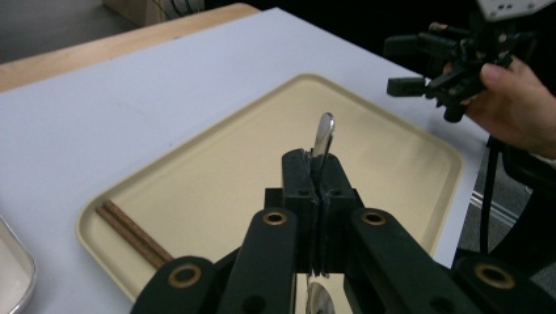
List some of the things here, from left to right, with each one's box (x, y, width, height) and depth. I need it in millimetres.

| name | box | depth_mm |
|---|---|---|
| beige tray | [76, 75, 386, 225] | 274 |
| brown wooden chopstick | [96, 200, 77, 70] | 242 |

